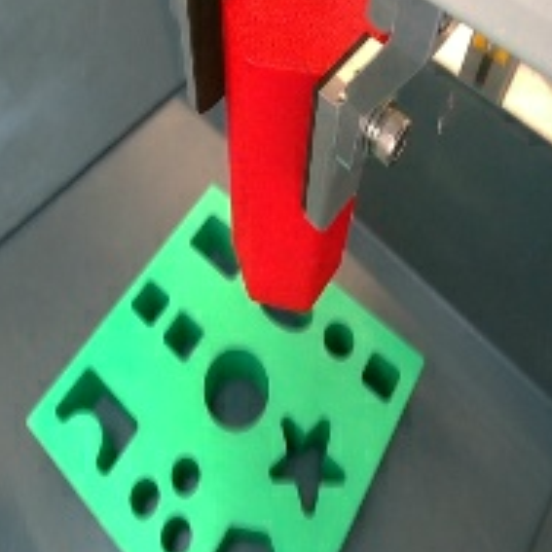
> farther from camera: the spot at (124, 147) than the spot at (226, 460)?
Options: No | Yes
Yes
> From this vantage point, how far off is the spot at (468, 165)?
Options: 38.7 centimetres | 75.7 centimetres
38.7 centimetres
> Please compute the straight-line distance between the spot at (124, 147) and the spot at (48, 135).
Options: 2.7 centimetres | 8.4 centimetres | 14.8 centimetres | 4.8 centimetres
8.4 centimetres
